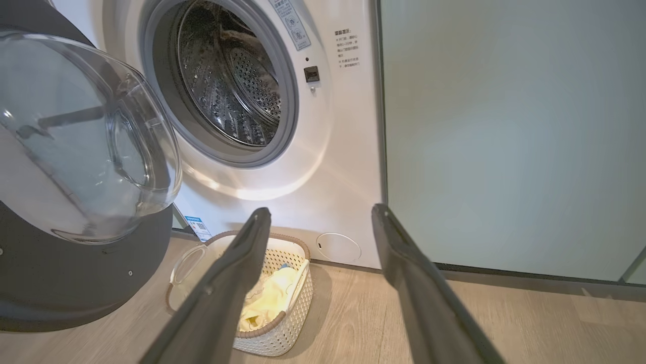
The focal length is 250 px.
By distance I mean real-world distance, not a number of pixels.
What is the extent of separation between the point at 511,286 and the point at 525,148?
1.225 feet

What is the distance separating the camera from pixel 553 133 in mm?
314

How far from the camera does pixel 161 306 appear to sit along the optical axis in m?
0.672

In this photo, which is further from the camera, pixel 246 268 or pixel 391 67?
pixel 391 67

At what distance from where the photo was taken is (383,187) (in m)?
0.449

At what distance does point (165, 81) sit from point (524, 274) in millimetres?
830

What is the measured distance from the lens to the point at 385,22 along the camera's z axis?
0.984 feet

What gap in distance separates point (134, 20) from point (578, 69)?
661 mm

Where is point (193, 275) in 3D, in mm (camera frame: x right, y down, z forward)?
(-296, 221, 572)

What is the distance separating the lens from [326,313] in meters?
0.558

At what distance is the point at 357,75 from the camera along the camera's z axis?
34.7 cm

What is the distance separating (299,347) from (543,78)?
604mm

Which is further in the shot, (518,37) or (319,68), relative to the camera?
(319,68)

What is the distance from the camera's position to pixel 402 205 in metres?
0.458

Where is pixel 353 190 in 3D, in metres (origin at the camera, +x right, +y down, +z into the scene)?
(0.062, 0.019, 0.474)

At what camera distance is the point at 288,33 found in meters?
0.357

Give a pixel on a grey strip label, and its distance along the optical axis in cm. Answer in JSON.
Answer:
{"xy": [290, 23], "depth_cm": 34.9}

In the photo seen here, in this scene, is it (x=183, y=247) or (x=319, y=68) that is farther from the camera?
(x=183, y=247)

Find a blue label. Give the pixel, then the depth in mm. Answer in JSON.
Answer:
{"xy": [198, 228], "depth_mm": 762}
